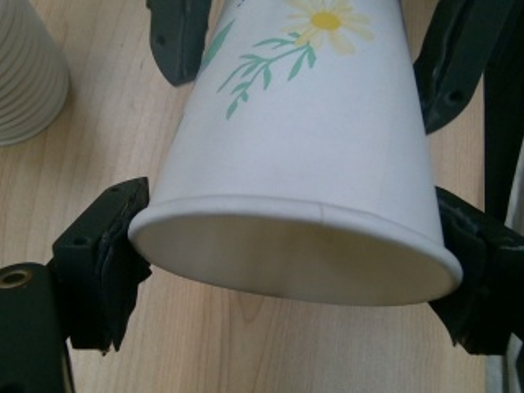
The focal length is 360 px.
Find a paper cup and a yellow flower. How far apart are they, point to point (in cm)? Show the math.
Paper cup: at (290, 213), depth ≈ 5.4 cm
Yellow flower: at (331, 18), depth ≈ 7.3 cm
Gap in the image plane ≈ 4.1 cm
Depth gap = 7.3 − 5.4 = 1.9 cm
Total distance = √(gap in the image plane² + depth gap²) = √(4.1² + 1.9²) = 4.5 cm
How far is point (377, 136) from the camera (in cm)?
6.4
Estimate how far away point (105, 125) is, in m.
0.194
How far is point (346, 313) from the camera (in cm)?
18.3
